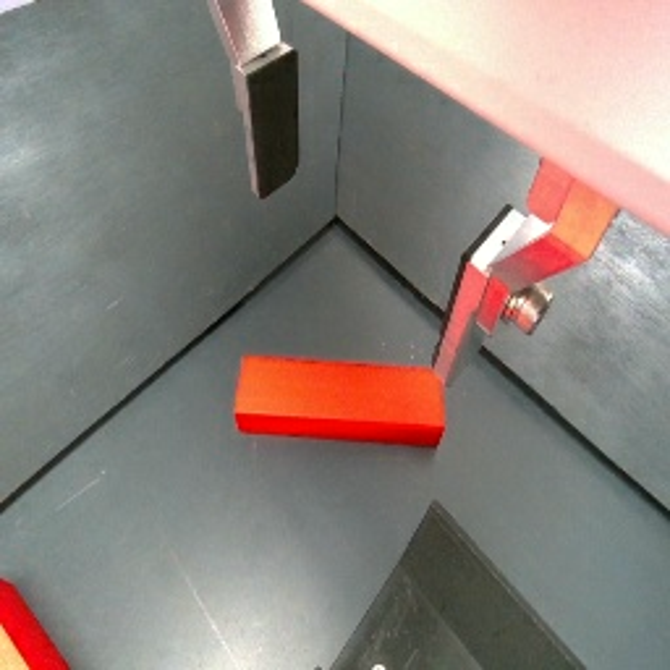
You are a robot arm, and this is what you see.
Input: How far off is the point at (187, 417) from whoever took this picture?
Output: 31.6 cm
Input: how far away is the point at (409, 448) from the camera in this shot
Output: 30.5 cm
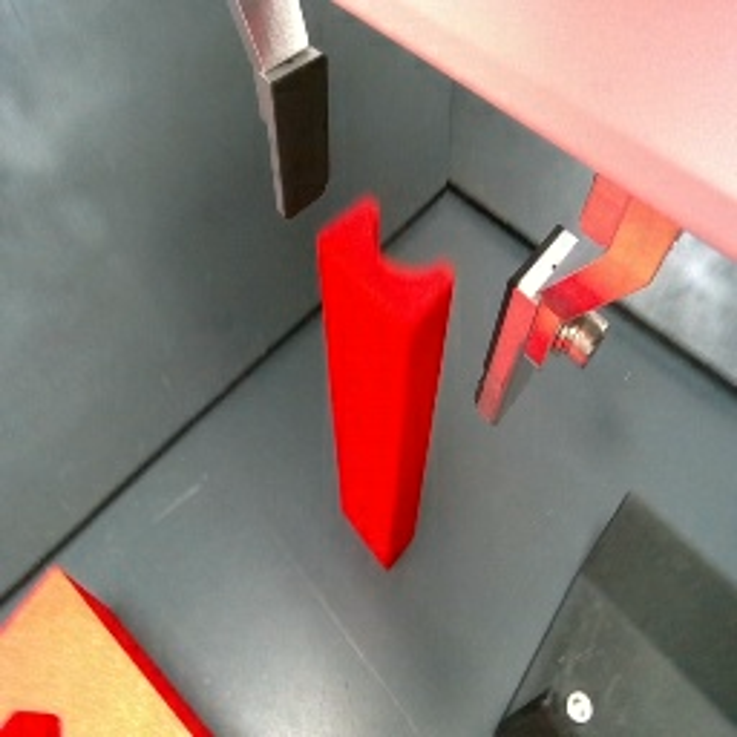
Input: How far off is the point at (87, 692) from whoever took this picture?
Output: 17.4 cm
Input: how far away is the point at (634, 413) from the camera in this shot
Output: 28.5 cm
